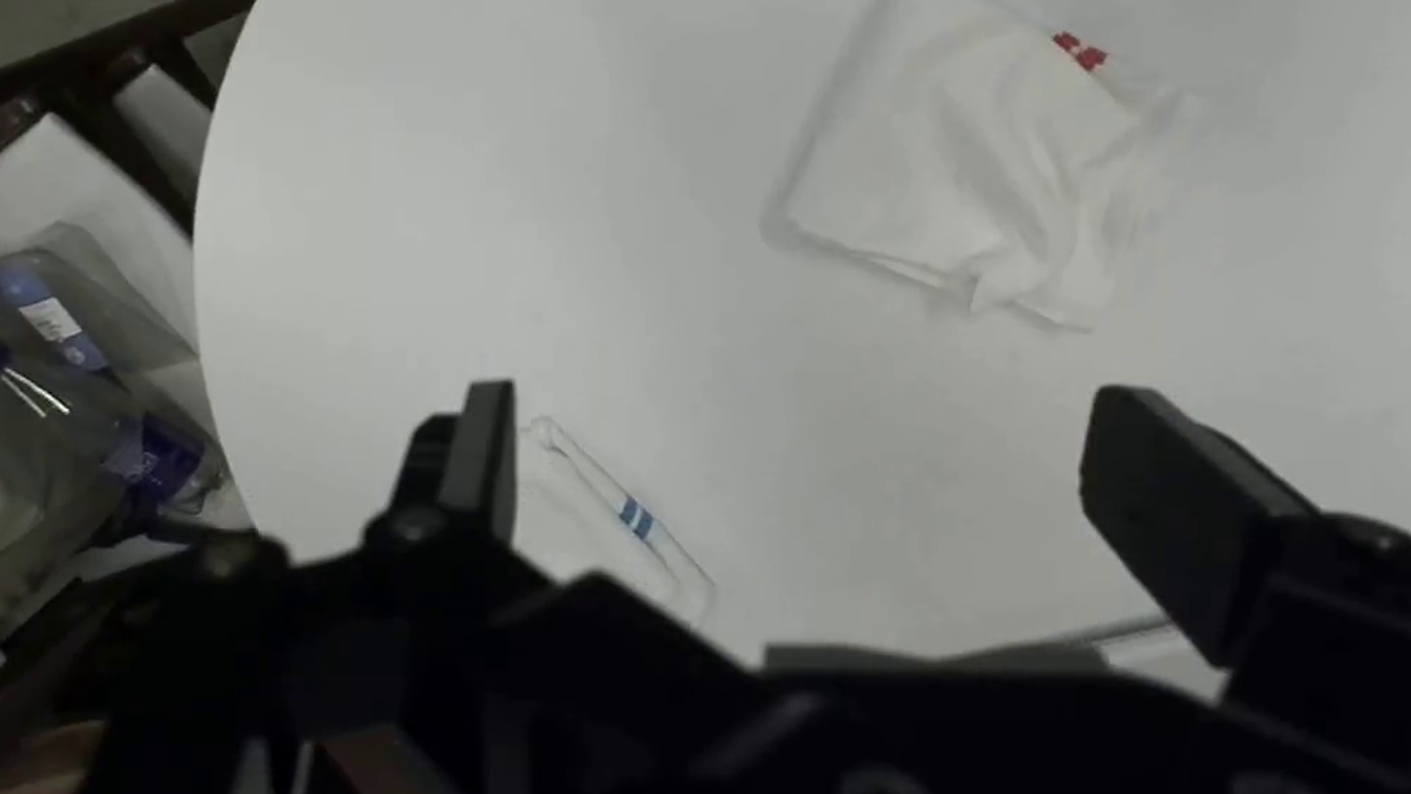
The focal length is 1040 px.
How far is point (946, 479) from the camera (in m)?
0.647
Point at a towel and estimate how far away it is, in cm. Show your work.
Pixel: (980, 182)
Endpoints: (831, 89), (1144, 229)
Size in the image = √((1144 − 831)² + (229 − 89)²) = 343 px
Actual size ≈ 18.1 cm
Distance from the camera = focal length × actual size ÷ size in the image = 1040 × 18.1 ÷ 343 = 54.9 cm
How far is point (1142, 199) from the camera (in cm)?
54.5
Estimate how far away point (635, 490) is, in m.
0.702
